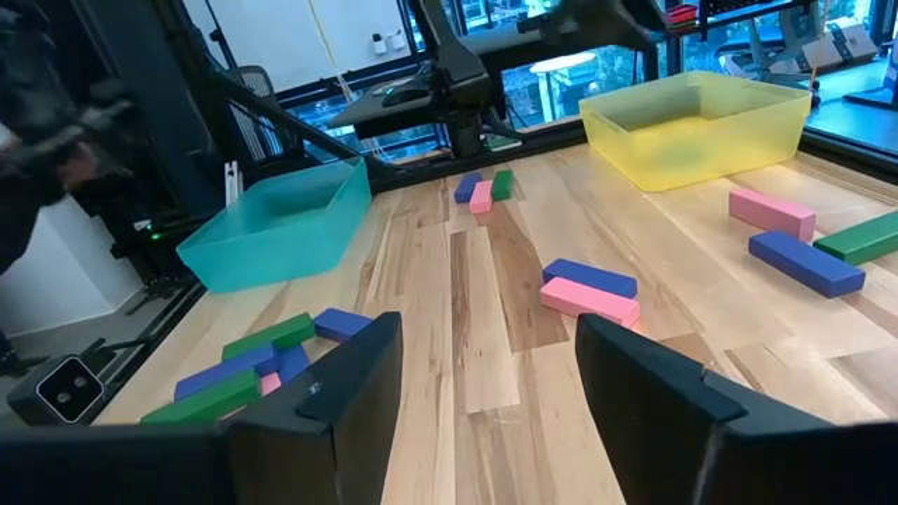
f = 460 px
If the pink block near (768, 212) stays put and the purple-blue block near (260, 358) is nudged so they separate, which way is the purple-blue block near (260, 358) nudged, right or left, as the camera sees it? left
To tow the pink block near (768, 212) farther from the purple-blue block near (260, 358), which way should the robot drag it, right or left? right
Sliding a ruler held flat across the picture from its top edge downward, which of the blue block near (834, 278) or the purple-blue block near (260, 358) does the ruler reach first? the blue block
